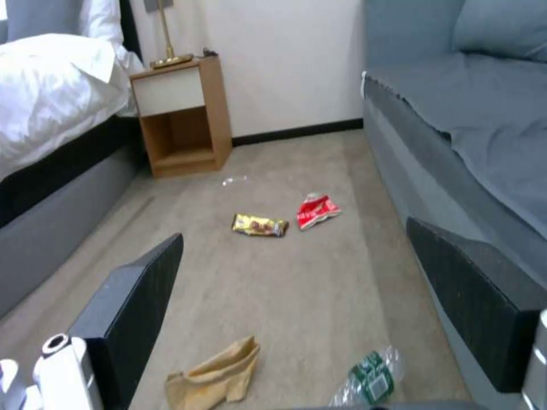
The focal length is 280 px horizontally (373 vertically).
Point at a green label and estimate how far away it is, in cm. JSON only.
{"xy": [371, 370], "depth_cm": 47.1}
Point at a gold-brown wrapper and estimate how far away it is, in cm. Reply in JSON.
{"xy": [245, 224], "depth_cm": 102.0}
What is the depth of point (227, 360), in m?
0.56
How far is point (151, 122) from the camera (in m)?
1.58
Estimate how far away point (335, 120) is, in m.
1.70
